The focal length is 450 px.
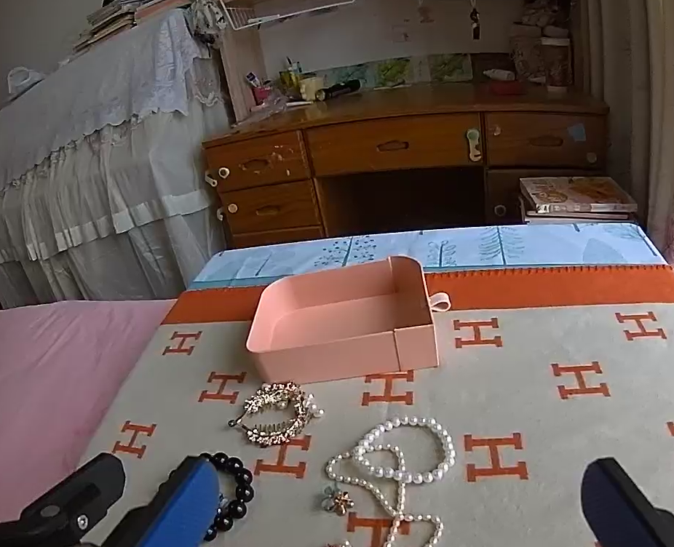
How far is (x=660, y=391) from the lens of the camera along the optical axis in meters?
0.296

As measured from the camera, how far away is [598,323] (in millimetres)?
387

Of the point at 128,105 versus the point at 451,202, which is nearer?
the point at 128,105

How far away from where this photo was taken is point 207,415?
0.403 metres

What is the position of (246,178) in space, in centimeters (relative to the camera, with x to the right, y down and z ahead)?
(-28.3, -29.6, 134.2)

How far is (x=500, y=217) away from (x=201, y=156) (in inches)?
38.77

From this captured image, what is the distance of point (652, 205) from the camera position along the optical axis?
2.366 ft

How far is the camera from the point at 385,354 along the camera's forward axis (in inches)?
15.32

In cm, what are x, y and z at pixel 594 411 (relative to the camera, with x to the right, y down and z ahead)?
(20.6, 10.8, 30.3)

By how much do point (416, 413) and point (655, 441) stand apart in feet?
0.658

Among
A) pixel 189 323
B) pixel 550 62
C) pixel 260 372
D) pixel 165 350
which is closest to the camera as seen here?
pixel 260 372

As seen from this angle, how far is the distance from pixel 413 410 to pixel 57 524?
0.308 meters

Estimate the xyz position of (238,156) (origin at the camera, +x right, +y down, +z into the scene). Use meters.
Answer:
(-0.305, -0.358, 1.307)

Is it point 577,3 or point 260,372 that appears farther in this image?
point 577,3

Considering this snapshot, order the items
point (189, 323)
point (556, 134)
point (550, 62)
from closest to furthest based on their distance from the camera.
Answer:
point (189, 323)
point (556, 134)
point (550, 62)

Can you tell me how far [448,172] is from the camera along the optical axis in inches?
59.42

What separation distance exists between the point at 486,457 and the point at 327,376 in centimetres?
16.5

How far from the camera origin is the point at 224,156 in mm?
1316

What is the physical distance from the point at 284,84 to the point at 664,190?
134.5cm

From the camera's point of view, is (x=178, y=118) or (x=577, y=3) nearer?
(x=577, y=3)

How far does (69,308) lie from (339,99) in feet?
3.511

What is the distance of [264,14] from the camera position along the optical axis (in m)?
1.499

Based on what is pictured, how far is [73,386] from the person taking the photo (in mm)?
709
